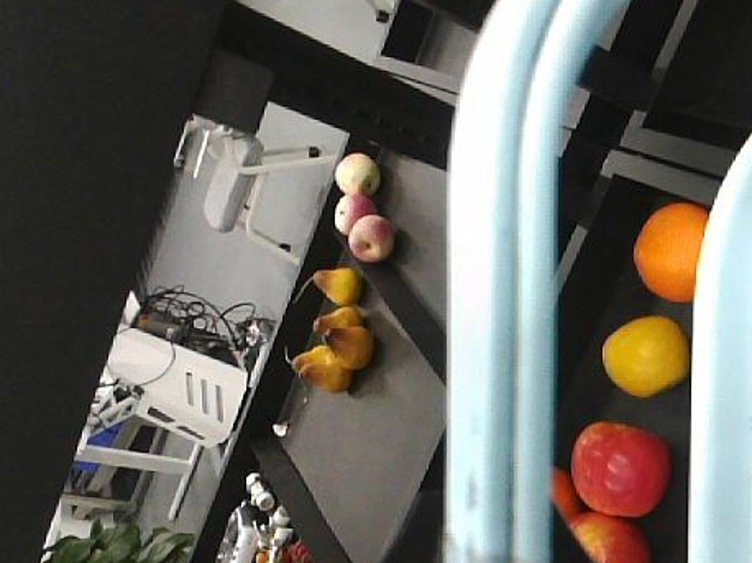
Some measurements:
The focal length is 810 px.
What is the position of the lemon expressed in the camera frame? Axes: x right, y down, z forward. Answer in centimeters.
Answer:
15.8, 0.8, 77.0
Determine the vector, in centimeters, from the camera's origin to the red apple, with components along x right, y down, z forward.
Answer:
12.7, 11.1, 75.2
